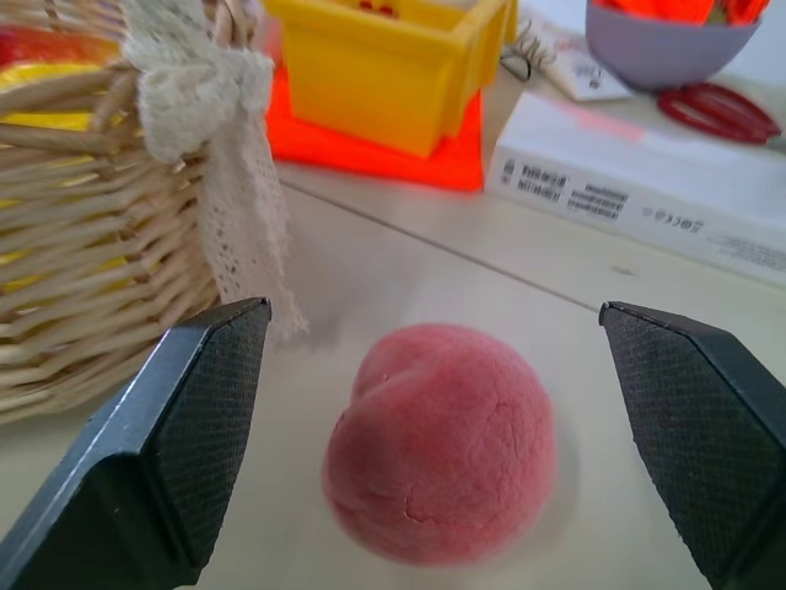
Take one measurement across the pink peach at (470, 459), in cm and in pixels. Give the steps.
Actual span ≈ 6.1 cm
Endpoints: (345, 409), (549, 491)
Apparent span = √((549 − 345)² + (491 − 409)²) = 220 px
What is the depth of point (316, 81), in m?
0.281
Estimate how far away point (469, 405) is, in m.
0.125
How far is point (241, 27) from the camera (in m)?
0.150
